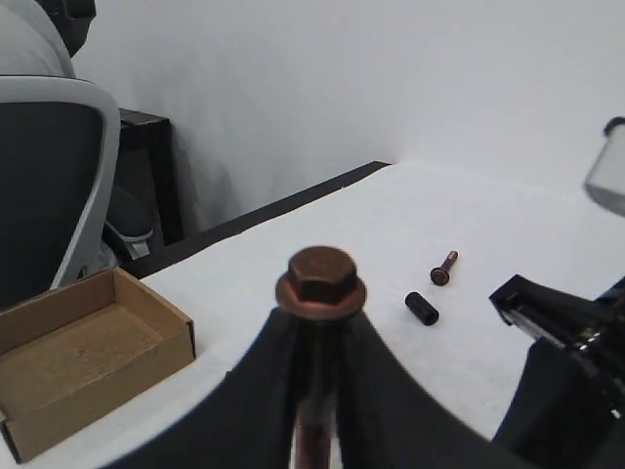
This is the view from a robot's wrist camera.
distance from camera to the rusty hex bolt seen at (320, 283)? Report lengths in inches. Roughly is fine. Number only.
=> 4
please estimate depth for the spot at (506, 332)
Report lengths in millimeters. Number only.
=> 440
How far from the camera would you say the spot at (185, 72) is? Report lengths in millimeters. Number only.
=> 1289
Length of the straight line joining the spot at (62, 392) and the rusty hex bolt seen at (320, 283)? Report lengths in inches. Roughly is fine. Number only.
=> 16
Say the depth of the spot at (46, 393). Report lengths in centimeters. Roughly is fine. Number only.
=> 41
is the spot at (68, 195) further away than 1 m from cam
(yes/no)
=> No
